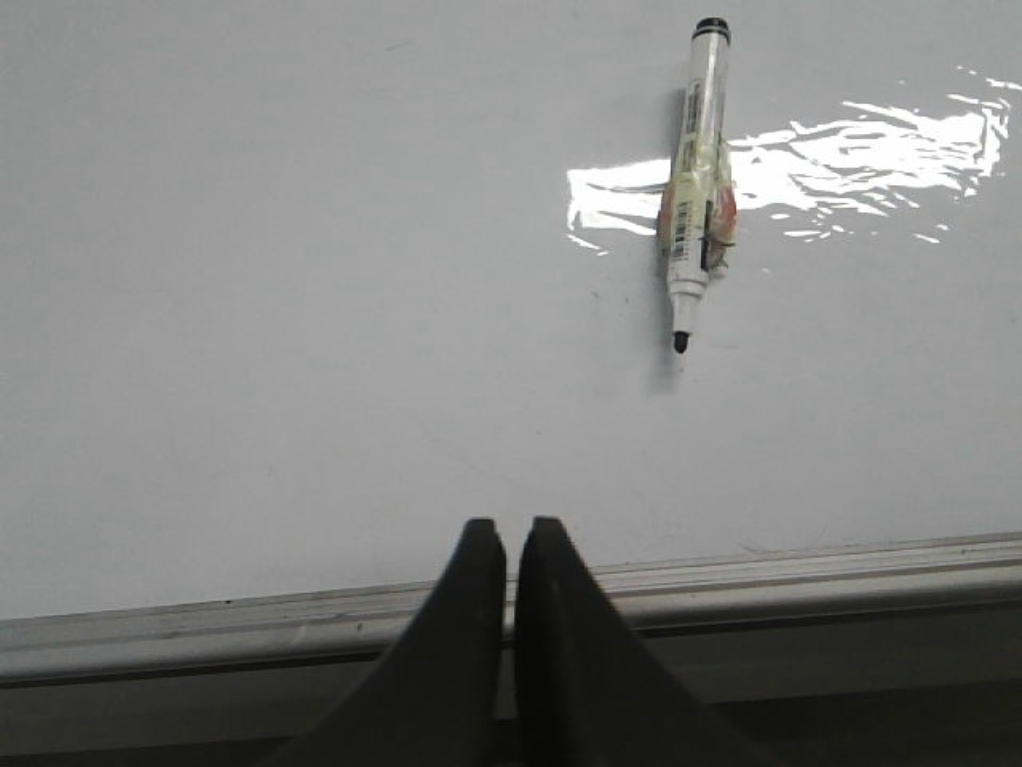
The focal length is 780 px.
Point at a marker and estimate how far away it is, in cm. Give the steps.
Pixel: (697, 208)
Edges: (666, 185), (730, 185)
Size in the image = 730 - 666 = 64 px
Real size ≈ 2.5 cm
Distance = focal length * real size / size in the image = 780 * 2.5 / 64 = 30.5 cm
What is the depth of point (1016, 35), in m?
0.336
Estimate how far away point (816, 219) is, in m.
0.316
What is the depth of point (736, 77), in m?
0.339
